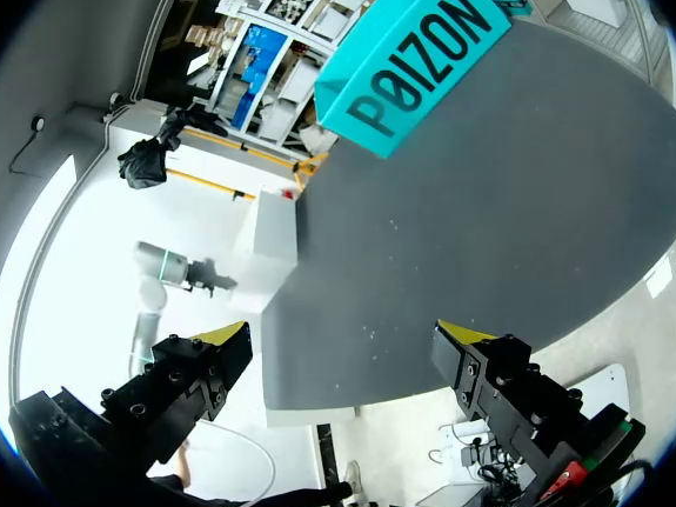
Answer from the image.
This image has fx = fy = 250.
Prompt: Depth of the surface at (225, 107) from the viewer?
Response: Roughly 2.263m.

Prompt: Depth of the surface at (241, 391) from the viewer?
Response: Roughly 1.424m.

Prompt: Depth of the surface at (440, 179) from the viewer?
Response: Roughly 0.337m.

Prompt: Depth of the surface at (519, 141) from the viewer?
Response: Roughly 0.226m.

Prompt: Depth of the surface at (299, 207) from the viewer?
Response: Roughly 0.835m.

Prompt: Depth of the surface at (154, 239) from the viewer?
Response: Roughly 1.559m.

